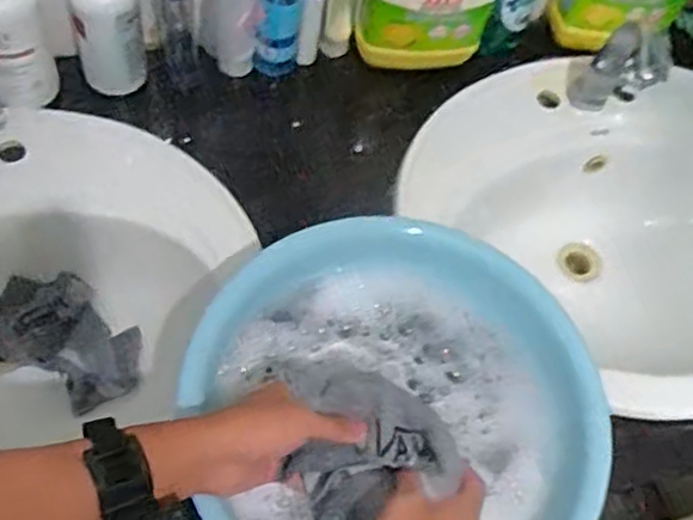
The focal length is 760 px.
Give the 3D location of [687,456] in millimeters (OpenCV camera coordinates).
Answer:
(520, 300, 1157)

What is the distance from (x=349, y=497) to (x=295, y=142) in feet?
1.665

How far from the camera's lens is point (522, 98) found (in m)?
0.901

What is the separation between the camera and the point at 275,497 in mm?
587

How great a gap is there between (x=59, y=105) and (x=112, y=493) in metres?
0.487

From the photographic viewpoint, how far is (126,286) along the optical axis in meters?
0.836

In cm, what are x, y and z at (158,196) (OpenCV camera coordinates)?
(-20.1, -6.7, 80.5)

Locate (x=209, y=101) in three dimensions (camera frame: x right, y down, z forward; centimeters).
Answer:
(-16.1, -18.6, 89.6)

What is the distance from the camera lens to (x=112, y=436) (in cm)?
49.1

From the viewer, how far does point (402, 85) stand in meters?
0.937

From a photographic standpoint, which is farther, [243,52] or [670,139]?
[670,139]

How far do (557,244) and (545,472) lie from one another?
17.13 inches

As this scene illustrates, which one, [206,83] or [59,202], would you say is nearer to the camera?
[59,202]

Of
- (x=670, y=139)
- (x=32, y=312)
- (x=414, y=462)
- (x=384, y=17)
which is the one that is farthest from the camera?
(x=670, y=139)

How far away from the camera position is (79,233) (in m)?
0.791

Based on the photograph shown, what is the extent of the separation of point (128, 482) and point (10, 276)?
0.401 metres

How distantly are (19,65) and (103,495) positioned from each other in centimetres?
48.1

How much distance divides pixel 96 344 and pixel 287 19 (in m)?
0.403

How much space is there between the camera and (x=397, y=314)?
68.1 cm

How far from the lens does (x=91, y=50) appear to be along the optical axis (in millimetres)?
798

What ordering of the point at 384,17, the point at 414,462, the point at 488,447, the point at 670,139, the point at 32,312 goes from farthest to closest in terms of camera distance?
the point at 670,139, the point at 384,17, the point at 32,312, the point at 488,447, the point at 414,462

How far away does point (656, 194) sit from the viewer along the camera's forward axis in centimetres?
95.7

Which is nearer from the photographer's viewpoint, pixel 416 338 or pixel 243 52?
pixel 416 338
